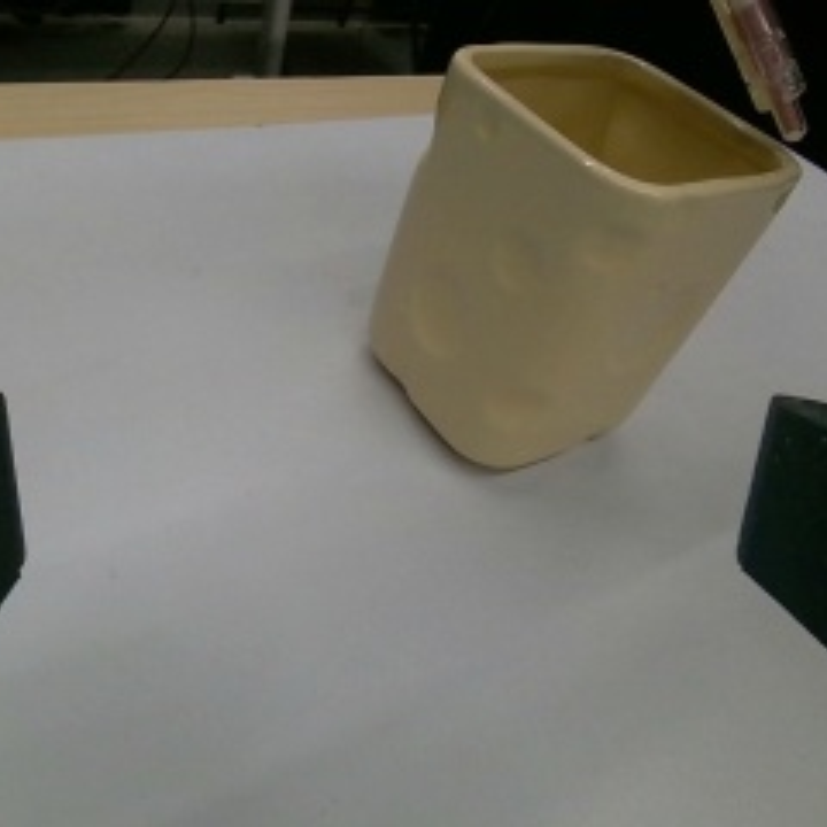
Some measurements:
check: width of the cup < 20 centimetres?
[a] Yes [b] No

[a]

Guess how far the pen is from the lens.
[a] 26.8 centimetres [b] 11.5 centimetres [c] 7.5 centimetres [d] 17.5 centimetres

[d]

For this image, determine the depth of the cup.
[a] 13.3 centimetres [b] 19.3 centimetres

[b]

